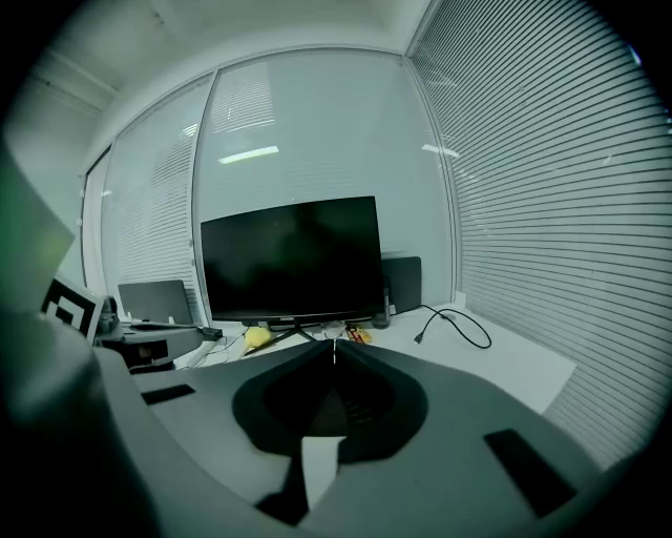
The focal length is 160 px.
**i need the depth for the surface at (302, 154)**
approximately 59.4 centimeters

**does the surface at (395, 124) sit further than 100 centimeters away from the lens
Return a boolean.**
false

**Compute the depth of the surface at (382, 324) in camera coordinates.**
approximately 55.7 centimeters

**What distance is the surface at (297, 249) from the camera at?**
approximately 45.7 centimeters

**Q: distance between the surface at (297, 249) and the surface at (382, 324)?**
approximately 40.3 centimeters

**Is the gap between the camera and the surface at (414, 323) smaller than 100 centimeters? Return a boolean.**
true

